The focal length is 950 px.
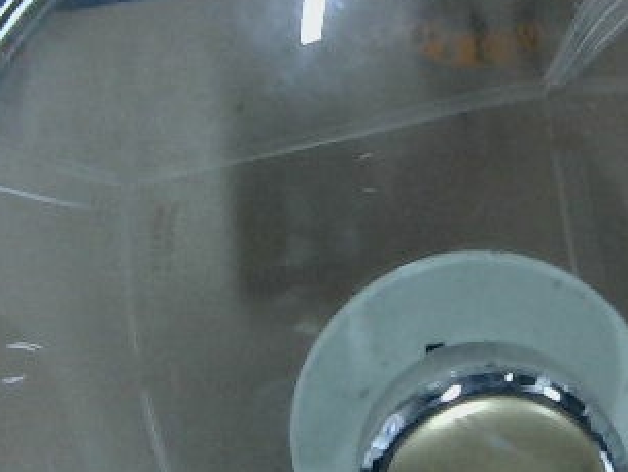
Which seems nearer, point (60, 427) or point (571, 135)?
point (571, 135)

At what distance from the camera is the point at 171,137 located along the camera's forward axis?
0.204m

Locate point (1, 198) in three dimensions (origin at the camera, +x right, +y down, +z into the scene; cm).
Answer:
(-6.5, -0.8, 20.8)

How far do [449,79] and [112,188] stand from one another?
7.5 centimetres

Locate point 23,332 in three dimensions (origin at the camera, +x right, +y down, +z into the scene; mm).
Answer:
(-62, 21, 215)

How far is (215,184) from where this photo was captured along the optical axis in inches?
8.09

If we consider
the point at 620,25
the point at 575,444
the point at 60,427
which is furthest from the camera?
the point at 60,427

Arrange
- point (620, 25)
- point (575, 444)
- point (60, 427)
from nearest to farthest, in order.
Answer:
point (575, 444) < point (620, 25) < point (60, 427)

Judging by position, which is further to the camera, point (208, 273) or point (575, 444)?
point (208, 273)

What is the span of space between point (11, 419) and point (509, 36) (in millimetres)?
136

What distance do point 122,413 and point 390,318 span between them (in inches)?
2.98

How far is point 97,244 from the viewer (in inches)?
8.26

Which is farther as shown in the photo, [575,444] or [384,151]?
[384,151]

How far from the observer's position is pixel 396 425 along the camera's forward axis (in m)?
0.152

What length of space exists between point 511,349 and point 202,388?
0.271 ft

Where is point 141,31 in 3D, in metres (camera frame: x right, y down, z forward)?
(-0.035, -0.042, 0.199)

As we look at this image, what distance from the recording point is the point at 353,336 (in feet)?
0.579

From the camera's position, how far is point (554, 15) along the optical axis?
193 millimetres

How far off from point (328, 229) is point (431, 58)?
0.043m

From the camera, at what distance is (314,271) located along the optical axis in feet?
0.685

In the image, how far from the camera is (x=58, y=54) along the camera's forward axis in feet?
0.659

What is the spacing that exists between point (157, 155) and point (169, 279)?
0.027 meters

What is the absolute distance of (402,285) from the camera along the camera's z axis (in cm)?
17.5
